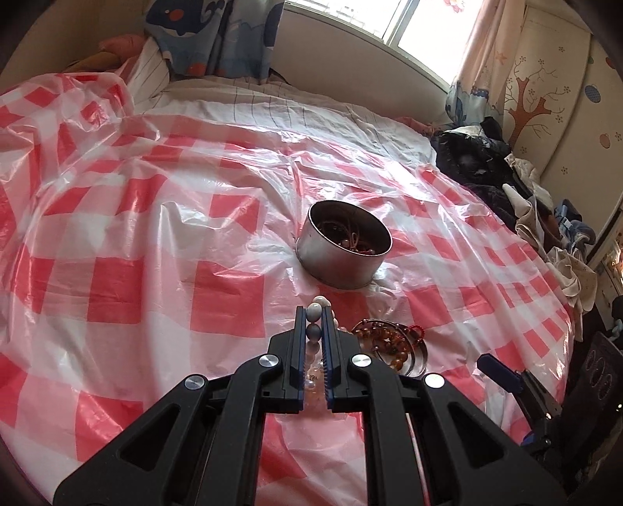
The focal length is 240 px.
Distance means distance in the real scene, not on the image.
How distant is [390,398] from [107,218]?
0.258 m

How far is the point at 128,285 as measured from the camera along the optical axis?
0.145m

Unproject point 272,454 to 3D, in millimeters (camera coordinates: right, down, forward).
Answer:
(-21, 116, 102)

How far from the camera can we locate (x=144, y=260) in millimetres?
148

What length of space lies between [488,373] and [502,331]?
0.135 meters

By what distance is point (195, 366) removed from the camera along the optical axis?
0.425ft

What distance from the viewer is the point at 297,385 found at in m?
0.073

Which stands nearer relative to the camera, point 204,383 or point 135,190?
point 204,383

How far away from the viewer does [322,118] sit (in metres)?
0.689

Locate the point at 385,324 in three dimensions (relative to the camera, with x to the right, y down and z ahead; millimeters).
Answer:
(72, 68, 214)

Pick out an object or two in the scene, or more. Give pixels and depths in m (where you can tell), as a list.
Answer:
- red-and-white checked plastic sheet [155,253]: 0.153 m
- white bead bracelet [314,312]
- round metal tin [343,249]

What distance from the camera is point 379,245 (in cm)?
27.6

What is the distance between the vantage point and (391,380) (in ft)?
0.225

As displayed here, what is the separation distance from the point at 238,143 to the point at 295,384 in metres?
0.433

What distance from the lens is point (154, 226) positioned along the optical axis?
167mm

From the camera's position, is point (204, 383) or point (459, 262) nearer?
point (204, 383)

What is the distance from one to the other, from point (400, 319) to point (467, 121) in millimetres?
1303

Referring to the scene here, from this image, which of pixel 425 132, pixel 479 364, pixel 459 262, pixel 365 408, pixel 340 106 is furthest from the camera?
pixel 425 132
